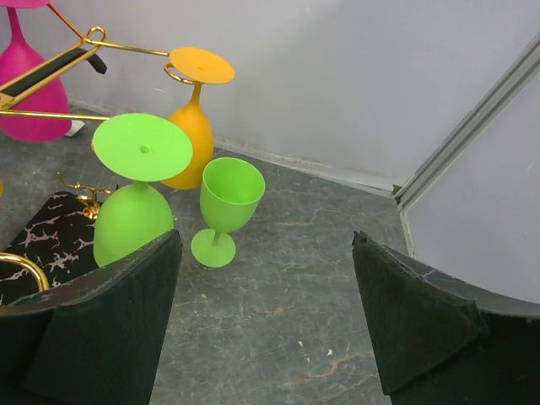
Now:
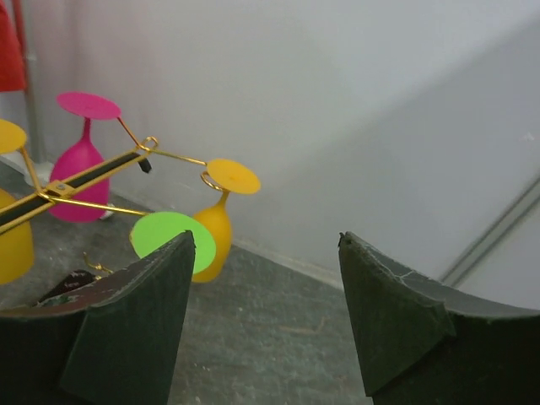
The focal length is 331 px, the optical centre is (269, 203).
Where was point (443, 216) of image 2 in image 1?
[435, 92]
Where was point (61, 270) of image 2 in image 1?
[40, 194]
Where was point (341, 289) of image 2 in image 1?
[332, 181]
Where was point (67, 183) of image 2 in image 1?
[3, 91]
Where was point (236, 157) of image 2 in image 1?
[205, 47]
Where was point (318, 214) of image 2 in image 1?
[303, 104]
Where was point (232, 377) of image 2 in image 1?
[233, 273]
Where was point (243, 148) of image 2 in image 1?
[211, 34]
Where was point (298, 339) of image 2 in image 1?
[292, 232]
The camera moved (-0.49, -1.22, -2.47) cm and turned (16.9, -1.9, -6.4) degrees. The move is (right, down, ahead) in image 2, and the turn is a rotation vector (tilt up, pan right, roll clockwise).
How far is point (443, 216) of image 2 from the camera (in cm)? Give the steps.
Match in image 1: (435, 92)
Lens distortion: small
Without the rotation = (435, 92) rotated by (-16.9, 1.9, 6.4) degrees = (447, 211)
Disparity in y = 211 - 216 = -5 px, too small to triangulate
Estimated depth ≈ 65.3 cm
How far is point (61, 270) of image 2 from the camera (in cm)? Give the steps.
Match in image 1: (40, 194)
Lens distortion: small
Without the rotation = (40, 194) rotated by (-16.9, 1.9, 6.4) degrees = (48, 267)
Disparity in x = 48 - 61 = -13 px
Pixels from centre = 48 - 269 = -221 px
Depth = (focal length × move right - pixels from centre × move ahead) / disparity = (331 × (-0.49) - (-221) × (-2.47)) / (-13) = (-162.19 - 545.87) / (-13) = -708.06 / (-13) = 54.5 cm
